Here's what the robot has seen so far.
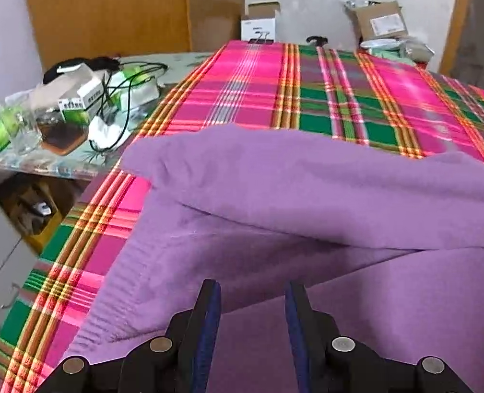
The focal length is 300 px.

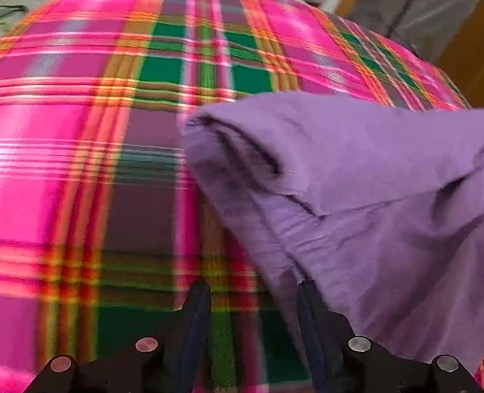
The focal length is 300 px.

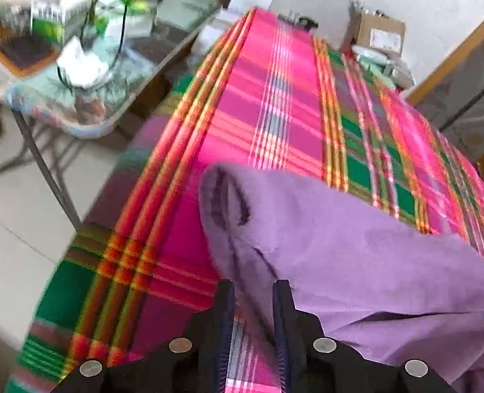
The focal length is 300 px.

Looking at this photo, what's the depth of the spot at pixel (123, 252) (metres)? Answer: approximately 0.158 m
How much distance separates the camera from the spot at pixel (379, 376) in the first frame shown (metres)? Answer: approximately 0.058 m
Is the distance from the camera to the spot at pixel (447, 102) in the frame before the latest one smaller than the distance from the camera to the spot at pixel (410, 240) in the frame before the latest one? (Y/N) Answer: N
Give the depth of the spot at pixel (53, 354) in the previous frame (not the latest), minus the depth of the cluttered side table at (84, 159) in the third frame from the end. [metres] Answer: -0.395 m
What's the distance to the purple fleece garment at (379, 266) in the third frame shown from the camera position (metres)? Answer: approximately 0.211 m
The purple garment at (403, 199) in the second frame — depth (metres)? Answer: approximately 0.178 m
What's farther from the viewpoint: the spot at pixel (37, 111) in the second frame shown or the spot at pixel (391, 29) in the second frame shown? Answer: the spot at pixel (391, 29) in the second frame shown
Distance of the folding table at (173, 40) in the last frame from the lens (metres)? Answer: approximately 0.503 m
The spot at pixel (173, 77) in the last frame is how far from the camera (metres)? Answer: approximately 0.995 m
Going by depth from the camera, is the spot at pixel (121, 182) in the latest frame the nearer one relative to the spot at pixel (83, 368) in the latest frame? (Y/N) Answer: N
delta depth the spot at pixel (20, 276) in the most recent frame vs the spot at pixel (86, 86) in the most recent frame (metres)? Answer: approximately 0.283 m
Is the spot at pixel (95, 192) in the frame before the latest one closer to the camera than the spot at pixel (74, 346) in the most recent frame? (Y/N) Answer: N
